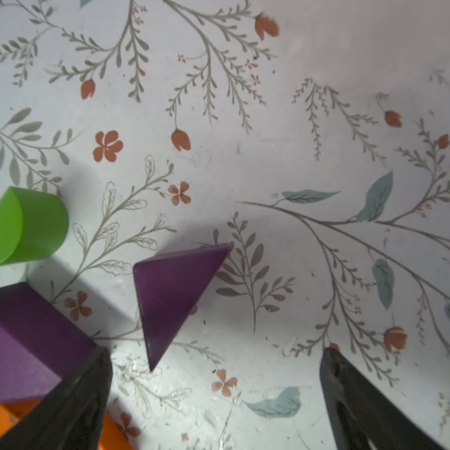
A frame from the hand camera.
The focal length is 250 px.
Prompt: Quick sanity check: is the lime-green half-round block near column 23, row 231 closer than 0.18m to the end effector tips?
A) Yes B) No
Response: A)

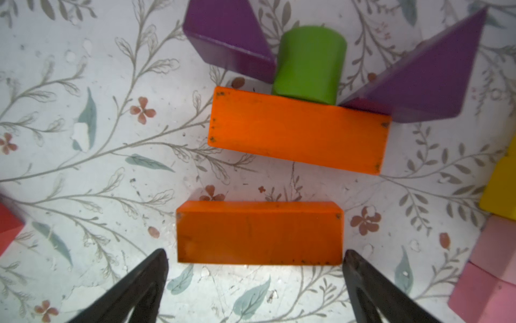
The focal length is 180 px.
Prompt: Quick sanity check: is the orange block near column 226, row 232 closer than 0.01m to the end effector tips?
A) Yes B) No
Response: B)

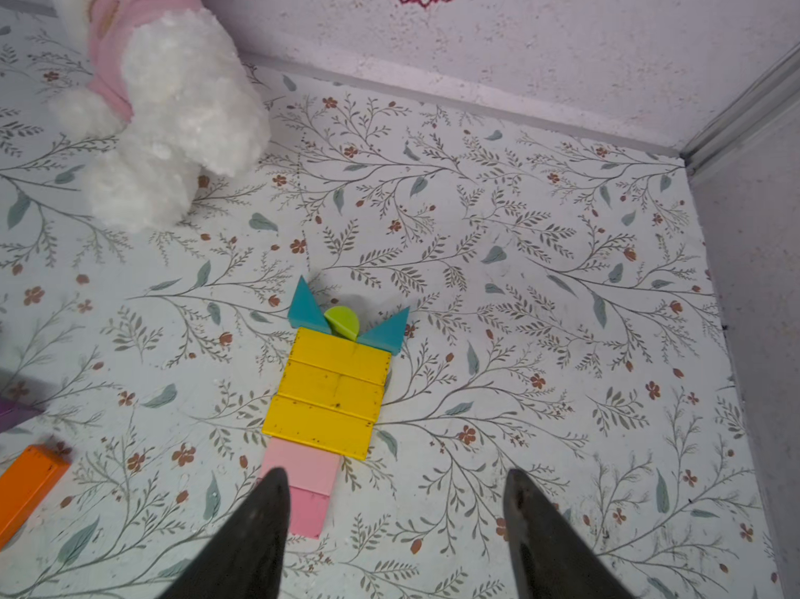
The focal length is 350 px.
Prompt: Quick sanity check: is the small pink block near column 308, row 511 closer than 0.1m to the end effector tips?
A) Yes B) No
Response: B)

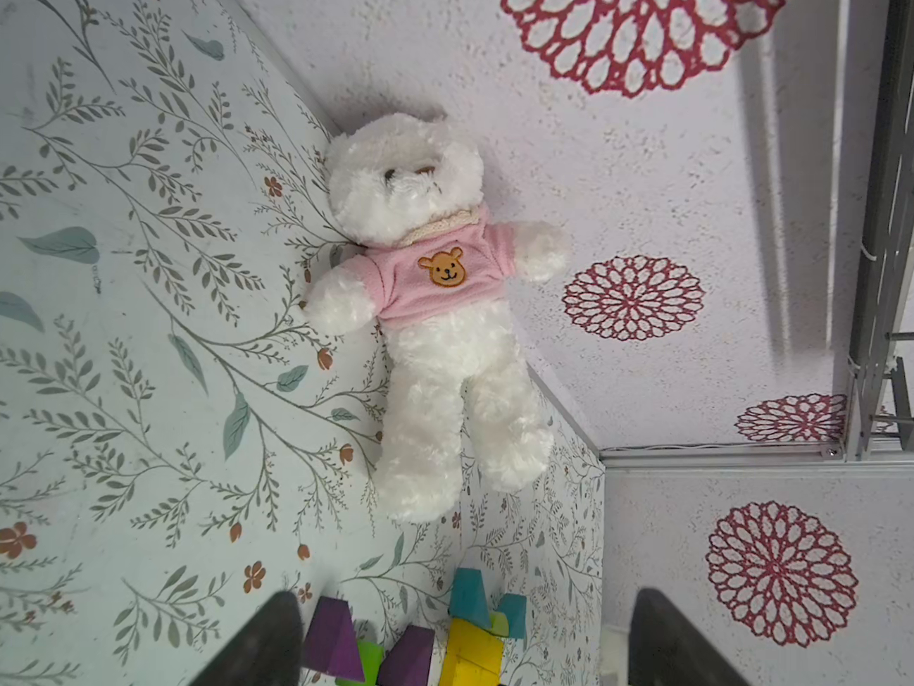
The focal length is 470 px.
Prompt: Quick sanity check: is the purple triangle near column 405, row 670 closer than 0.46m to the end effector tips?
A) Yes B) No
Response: A)

